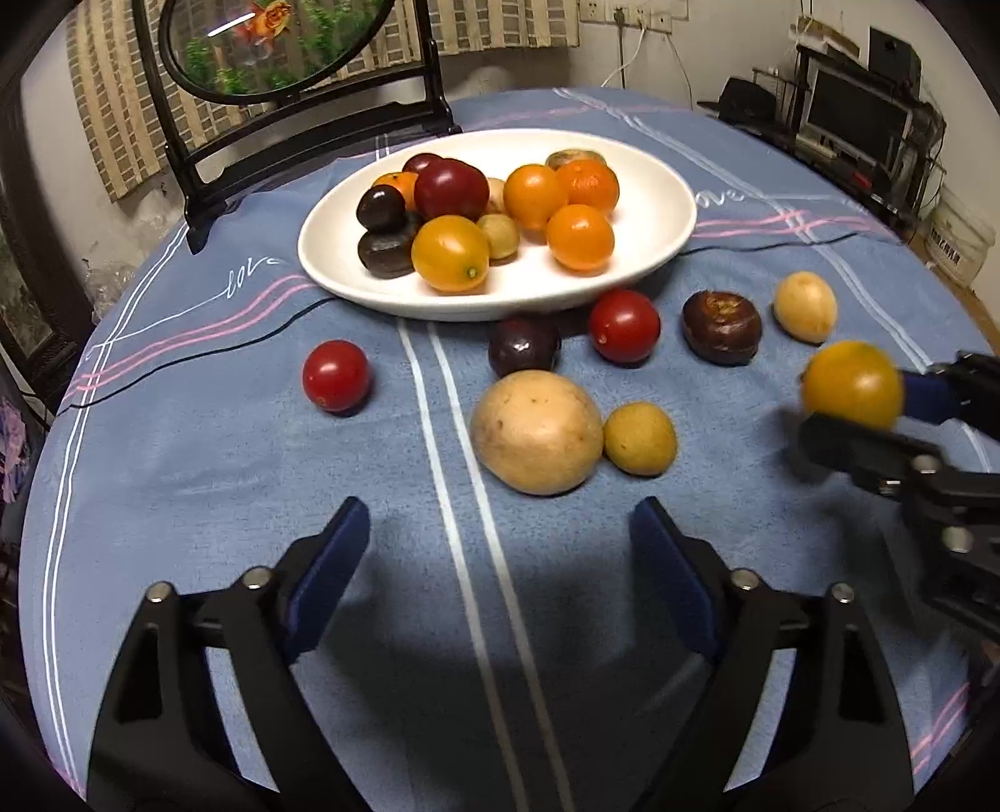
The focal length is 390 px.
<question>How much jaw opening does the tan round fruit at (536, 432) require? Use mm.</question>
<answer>44 millimetres</answer>
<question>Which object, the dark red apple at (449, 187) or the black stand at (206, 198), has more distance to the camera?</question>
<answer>It would be the black stand.</answer>
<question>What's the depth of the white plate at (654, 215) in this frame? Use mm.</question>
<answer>Roughly 215 millimetres from the viewpoint.</answer>
